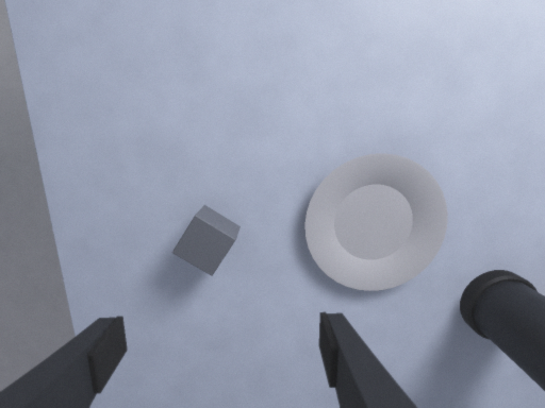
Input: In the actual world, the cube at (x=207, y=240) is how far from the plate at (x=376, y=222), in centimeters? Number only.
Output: 20.1
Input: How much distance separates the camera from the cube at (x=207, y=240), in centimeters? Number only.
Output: 33.4
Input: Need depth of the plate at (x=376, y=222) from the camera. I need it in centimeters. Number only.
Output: 37.9
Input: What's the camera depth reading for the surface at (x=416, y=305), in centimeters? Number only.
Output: 40.8
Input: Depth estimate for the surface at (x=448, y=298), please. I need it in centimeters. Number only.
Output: 40.6
